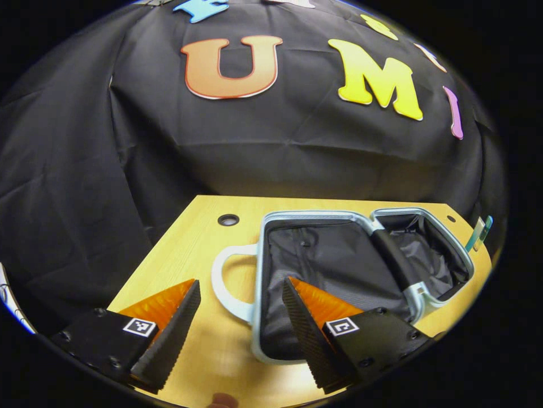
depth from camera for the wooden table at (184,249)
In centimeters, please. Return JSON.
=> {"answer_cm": 29.2}
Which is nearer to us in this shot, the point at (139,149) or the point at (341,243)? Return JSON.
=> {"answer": "point at (341,243)"}
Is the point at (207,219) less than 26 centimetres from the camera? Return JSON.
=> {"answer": false}
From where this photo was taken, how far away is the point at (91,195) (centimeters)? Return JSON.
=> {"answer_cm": 30.9}
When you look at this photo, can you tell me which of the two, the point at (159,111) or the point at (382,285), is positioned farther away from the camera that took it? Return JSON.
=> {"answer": "point at (159,111)"}
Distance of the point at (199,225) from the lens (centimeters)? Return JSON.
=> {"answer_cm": 37.4}
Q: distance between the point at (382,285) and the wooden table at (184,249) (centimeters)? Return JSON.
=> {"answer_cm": 33.6}
